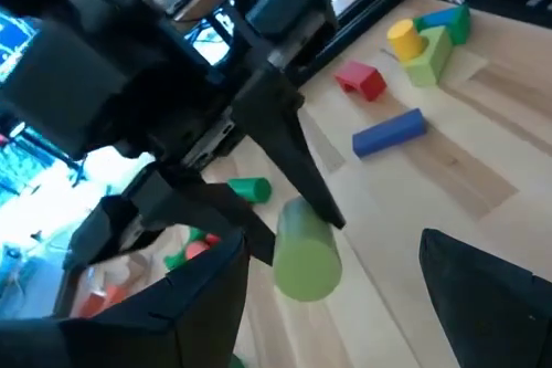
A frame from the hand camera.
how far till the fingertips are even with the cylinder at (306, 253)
About 3.2 centimeters

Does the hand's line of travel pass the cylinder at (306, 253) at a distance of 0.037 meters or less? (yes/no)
Yes

